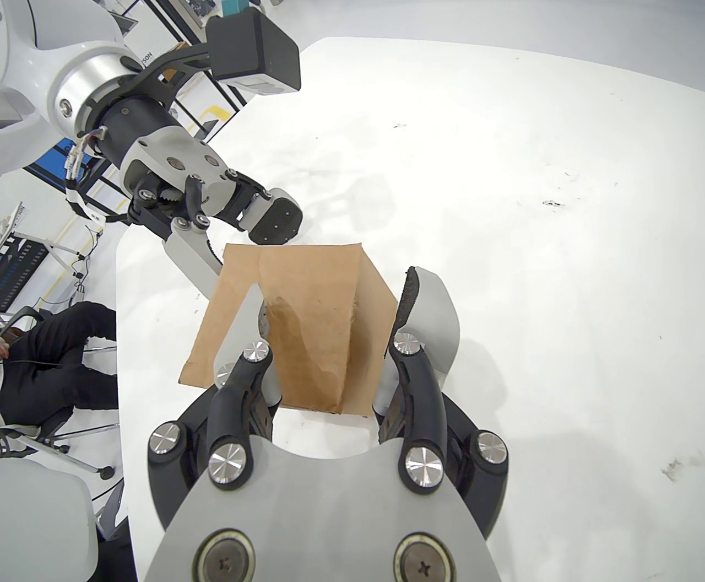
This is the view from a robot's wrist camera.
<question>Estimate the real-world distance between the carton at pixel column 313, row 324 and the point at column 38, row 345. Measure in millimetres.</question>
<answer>About 1187mm, straight-line.</answer>
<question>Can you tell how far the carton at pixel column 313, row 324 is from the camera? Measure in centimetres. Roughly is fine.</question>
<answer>12cm from the camera.</answer>
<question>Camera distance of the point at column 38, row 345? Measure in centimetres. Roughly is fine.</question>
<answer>That's 82cm.</answer>
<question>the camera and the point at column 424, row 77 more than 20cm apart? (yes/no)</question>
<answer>yes</answer>
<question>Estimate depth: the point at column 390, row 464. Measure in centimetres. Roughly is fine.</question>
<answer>6cm or so.</answer>
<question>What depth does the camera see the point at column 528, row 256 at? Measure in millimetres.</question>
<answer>The camera is 168mm from the point at column 528, row 256.</answer>
